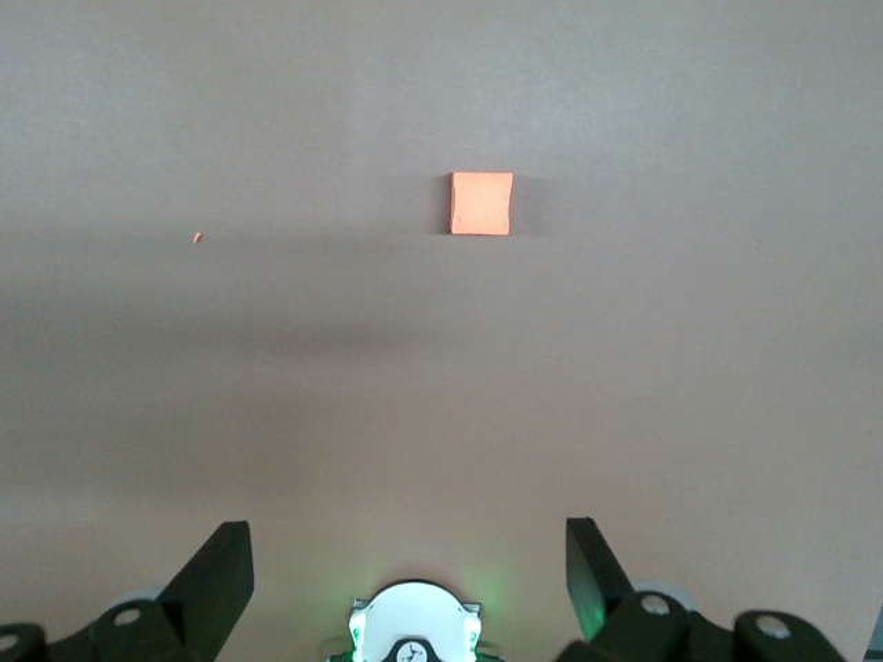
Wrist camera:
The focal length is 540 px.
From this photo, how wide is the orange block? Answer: A grasp on the orange block requires a jaw opening of about 0.060 meters.
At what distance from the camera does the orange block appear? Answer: The orange block appears at a camera distance of 0.566 meters.
